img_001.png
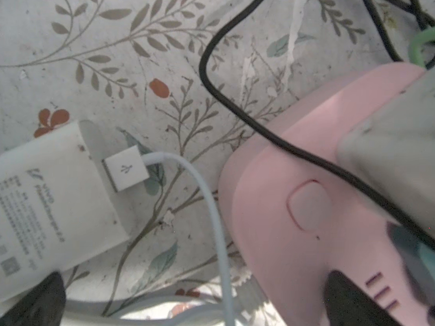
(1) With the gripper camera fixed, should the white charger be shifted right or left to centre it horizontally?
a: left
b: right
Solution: b
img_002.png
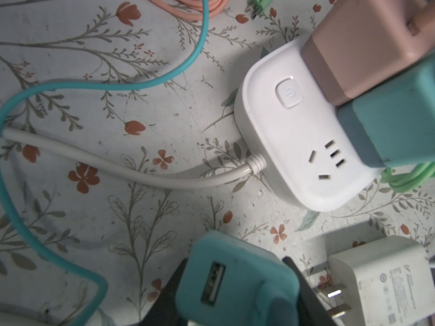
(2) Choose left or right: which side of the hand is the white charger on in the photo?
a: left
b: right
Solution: b
